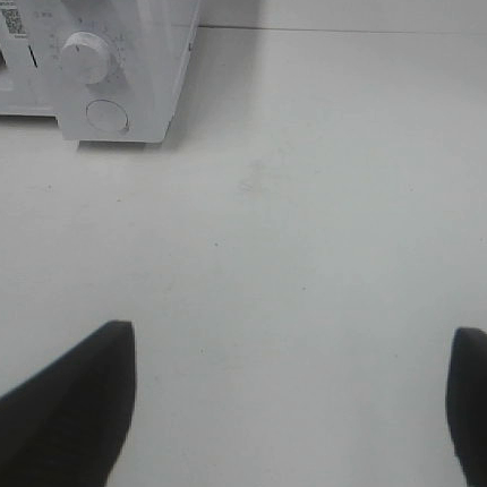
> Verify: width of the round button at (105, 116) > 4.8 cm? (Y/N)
N.
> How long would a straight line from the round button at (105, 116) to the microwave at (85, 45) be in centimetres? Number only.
7.8
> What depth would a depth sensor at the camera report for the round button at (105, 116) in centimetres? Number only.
50.5
